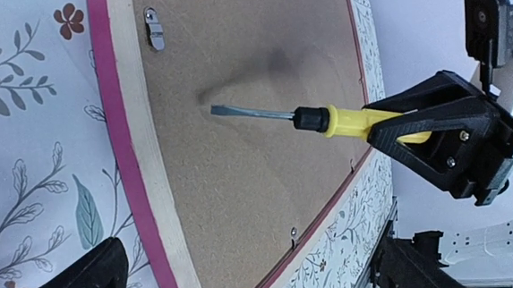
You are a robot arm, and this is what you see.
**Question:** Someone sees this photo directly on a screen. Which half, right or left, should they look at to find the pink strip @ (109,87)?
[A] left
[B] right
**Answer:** [A] left

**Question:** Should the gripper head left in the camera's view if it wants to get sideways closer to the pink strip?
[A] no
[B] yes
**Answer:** [B] yes

